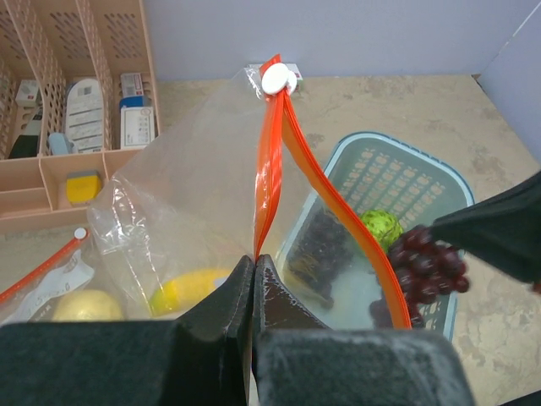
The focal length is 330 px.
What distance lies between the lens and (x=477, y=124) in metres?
0.784

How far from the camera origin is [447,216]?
0.290 metres

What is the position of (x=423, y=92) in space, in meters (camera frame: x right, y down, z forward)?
(0.371, -0.282, 0.812)

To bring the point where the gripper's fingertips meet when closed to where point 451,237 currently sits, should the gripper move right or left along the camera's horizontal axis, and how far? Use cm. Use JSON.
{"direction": "right", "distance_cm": 16.2}

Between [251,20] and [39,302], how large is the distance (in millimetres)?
579

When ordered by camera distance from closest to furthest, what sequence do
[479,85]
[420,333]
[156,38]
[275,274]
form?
[420,333] < [275,274] < [156,38] < [479,85]

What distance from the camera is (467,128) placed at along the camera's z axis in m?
0.772

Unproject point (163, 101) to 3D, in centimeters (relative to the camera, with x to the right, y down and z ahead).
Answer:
(-22.1, -20.7, 65.2)

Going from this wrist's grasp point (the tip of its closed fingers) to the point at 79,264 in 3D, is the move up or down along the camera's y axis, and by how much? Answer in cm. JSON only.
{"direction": "down", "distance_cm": 5.2}

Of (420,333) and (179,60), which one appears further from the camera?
(179,60)

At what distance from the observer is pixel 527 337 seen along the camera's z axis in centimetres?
53.0

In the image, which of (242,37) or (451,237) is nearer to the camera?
(451,237)

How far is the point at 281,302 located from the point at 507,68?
1.036m

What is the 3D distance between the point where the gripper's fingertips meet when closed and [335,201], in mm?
48

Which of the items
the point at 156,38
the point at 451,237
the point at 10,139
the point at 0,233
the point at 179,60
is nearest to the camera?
the point at 451,237

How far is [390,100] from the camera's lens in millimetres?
772

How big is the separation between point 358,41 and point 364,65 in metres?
0.072

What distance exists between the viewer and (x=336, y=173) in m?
0.486

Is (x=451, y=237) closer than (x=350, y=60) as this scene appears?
Yes

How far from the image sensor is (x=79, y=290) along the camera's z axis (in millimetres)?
407

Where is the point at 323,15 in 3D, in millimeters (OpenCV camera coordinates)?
(97, -380, 652)

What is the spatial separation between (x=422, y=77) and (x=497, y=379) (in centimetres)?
69.1

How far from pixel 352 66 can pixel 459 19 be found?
0.255 metres

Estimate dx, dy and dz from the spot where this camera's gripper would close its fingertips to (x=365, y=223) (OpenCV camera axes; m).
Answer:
(0.148, 0.003, 0.359)

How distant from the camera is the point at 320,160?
644mm

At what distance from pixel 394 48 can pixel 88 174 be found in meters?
0.702

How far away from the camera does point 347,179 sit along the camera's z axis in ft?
1.724
